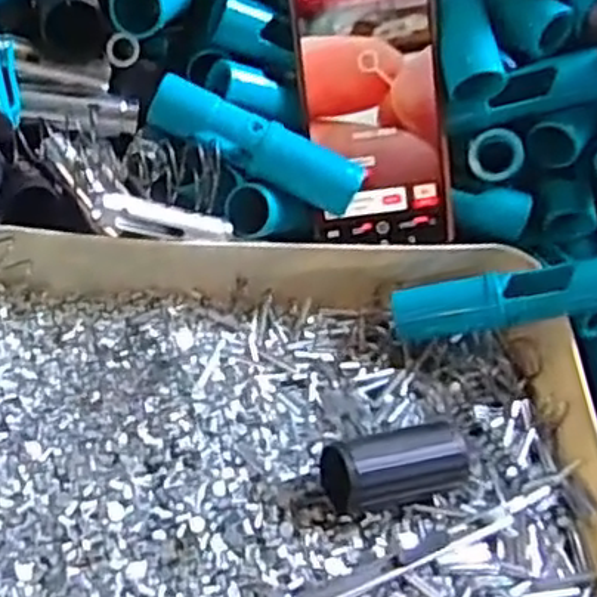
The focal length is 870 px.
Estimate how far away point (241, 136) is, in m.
0.460
